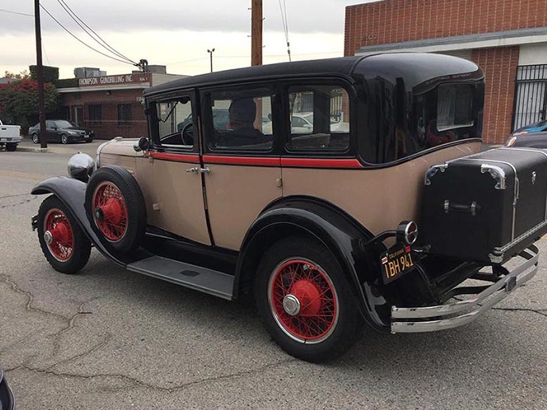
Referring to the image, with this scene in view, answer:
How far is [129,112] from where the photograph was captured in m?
28.5

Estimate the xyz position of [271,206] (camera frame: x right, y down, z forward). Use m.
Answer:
(-0.02, 0.01, 3.68)

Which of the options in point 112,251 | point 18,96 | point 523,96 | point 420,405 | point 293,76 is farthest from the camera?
point 18,96

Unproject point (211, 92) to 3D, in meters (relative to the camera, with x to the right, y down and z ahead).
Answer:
(-0.48, -0.87, 4.00)

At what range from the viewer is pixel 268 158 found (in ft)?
12.1

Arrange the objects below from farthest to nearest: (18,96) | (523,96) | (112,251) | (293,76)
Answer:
(18,96), (523,96), (112,251), (293,76)

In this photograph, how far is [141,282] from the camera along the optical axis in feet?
16.6

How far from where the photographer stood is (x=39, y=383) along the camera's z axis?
321 centimetres

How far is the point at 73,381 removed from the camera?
10.6ft

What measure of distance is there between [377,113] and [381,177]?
388mm

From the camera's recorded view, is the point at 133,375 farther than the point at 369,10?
No

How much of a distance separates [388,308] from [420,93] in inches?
53.7

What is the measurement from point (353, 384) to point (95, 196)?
2.89m

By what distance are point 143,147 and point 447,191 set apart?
2711 mm

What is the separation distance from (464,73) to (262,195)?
5.76 feet

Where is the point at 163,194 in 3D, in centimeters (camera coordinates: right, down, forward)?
(-98, -10, 461)

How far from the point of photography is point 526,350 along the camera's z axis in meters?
3.58

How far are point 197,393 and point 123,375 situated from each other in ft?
1.80

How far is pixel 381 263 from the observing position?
3089 millimetres

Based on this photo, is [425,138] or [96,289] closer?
[425,138]

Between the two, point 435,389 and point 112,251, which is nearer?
point 435,389

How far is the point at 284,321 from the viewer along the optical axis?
3.57 meters

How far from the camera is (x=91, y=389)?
3133mm
